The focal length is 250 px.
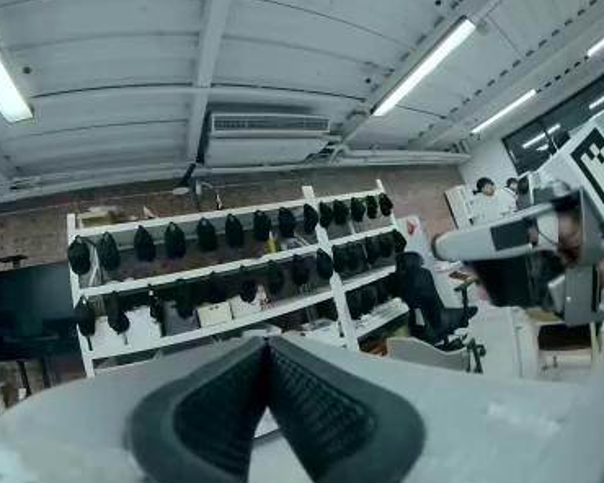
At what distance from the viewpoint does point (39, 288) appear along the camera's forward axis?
46.64 inches

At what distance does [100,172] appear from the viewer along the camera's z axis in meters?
1.778

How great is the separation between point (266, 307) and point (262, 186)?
1358mm

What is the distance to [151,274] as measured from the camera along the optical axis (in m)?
1.944

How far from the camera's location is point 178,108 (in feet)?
5.760

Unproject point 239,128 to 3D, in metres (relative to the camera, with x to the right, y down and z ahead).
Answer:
(-0.516, -0.967, 1.904)

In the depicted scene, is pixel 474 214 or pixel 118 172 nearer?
pixel 118 172

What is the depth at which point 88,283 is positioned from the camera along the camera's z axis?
1541mm

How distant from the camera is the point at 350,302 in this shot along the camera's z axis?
209.1cm

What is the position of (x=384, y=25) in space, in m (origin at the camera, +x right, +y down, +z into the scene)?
(0.729, -1.664, 1.516)

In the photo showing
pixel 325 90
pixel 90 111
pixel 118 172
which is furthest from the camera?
pixel 325 90

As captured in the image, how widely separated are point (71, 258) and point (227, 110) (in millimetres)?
1784

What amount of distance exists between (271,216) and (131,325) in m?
1.329

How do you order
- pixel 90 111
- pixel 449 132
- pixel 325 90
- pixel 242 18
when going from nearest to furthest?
pixel 242 18 → pixel 90 111 → pixel 325 90 → pixel 449 132

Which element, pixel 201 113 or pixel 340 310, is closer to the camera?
pixel 201 113

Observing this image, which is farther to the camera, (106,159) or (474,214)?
(474,214)

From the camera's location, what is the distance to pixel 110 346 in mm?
1260

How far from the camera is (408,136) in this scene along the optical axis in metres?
3.819

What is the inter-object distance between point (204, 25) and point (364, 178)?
2797 millimetres

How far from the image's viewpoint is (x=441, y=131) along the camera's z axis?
358.9 centimetres

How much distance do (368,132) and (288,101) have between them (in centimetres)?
156.9

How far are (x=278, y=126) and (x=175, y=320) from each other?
182.3cm

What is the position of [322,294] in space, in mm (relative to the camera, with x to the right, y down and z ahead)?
(169, 432, 2028)
